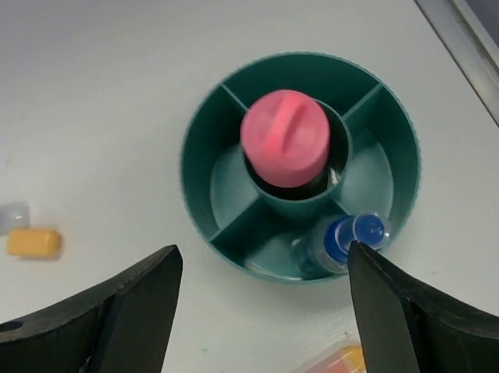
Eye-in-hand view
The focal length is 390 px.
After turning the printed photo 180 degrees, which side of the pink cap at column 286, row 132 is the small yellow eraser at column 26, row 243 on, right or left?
right
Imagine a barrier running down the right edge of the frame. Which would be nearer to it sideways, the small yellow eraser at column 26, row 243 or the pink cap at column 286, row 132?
the pink cap
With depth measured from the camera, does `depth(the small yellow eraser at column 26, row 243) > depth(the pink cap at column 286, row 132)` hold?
yes
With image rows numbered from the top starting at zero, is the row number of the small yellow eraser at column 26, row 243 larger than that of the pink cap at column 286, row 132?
yes
